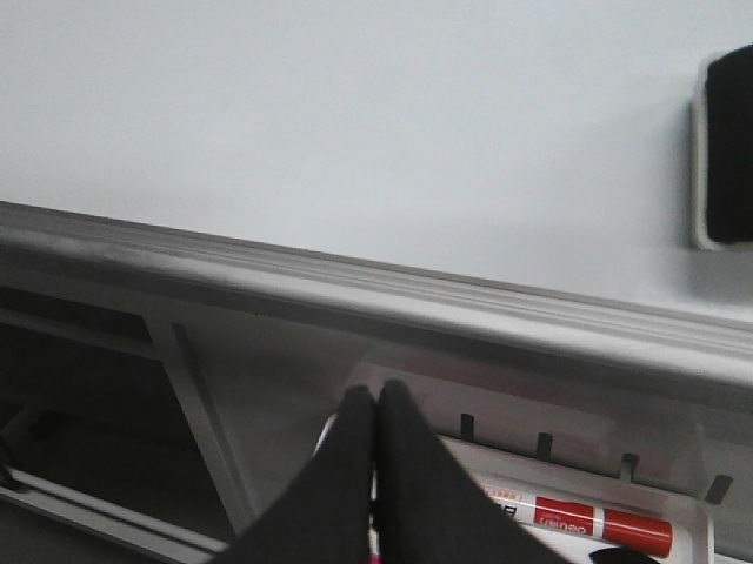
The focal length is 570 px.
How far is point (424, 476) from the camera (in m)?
0.079
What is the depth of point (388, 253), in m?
0.217
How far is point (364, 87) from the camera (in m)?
0.224
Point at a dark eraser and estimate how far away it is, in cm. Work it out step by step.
Location: (730, 146)
Endpoints: (721, 55), (721, 249)
Size in the image = 249 - 55 = 194 px
Actual size: about 5.6 cm
Depth = focal length * actual size / size in the image = 570 * 5.6 / 194 = 16.5 cm
